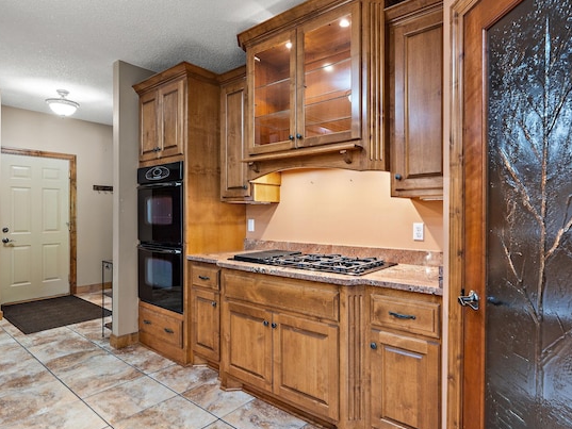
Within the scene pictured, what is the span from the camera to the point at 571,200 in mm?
899

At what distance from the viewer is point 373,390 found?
71.4 inches

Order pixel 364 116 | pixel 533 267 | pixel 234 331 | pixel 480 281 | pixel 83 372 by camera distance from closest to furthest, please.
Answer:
pixel 533 267 → pixel 480 281 → pixel 364 116 → pixel 234 331 → pixel 83 372

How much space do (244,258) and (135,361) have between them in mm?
1454

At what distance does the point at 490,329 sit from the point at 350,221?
1.43 m

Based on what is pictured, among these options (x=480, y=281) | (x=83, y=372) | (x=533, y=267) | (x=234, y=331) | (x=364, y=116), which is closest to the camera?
(x=533, y=267)

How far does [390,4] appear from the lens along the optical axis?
6.79 ft

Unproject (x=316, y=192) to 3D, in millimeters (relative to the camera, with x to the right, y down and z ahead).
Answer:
(249, -176, 2794)

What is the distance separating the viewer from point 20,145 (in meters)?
4.90

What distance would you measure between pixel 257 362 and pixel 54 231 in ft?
14.2

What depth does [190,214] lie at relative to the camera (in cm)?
292

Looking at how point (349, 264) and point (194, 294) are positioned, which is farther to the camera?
point (194, 294)

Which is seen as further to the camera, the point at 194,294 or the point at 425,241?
the point at 194,294

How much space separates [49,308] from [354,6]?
16.3 ft

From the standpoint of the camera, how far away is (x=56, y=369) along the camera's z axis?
9.48ft

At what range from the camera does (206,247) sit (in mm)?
3033

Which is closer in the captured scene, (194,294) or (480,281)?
(480,281)

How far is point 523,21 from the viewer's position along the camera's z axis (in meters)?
1.07

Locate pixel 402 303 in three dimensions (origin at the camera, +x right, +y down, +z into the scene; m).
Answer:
(0.57, 0.44, 1.71)

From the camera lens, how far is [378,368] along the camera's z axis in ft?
5.88

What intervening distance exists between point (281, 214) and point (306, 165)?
763 mm

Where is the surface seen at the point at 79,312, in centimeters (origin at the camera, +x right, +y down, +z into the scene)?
(-255, 122, 451)

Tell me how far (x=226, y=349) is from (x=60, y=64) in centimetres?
304
